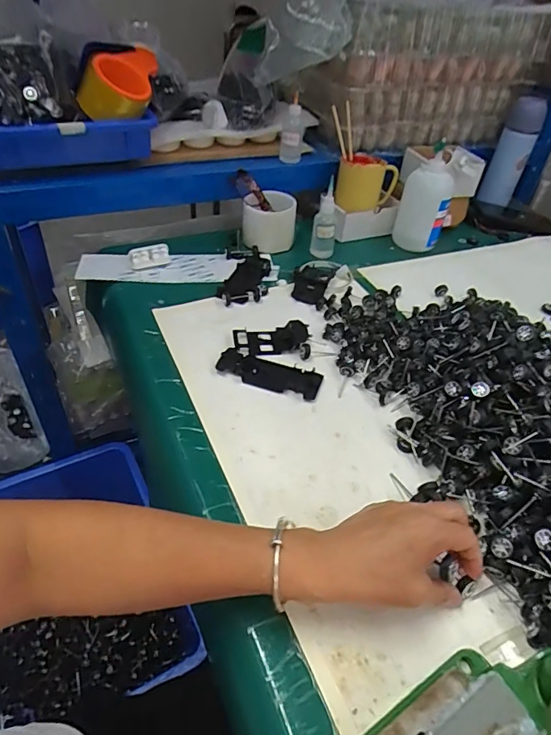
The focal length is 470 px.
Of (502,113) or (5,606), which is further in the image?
(502,113)

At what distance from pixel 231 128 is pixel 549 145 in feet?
2.393

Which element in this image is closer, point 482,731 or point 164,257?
point 482,731

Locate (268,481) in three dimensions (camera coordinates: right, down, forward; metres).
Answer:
(-0.007, 0.112, 0.455)

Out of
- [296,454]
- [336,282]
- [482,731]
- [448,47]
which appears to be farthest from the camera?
[448,47]

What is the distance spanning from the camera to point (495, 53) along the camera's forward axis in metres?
0.839

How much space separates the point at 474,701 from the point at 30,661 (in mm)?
975

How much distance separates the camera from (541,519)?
402mm

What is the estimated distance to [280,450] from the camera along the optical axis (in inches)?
18.91

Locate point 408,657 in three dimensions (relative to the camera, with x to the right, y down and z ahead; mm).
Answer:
(100, 219, 352)

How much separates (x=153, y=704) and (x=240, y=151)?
797mm

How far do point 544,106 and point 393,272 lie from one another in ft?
1.491

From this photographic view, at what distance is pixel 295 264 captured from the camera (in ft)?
2.455

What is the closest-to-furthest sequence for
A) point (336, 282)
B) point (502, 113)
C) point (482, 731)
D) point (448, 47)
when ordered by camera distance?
1. point (482, 731)
2. point (336, 282)
3. point (448, 47)
4. point (502, 113)

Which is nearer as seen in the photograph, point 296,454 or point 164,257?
point 296,454

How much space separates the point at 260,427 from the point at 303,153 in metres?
0.552

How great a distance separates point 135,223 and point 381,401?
763 mm

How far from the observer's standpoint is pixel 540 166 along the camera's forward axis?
3.490 feet

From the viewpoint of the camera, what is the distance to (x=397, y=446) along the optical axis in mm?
494

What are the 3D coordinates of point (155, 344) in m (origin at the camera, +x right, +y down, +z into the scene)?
(-0.156, -0.030, 0.605)

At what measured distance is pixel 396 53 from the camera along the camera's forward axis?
747 mm

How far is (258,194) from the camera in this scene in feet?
2.588

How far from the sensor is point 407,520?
1.138ft
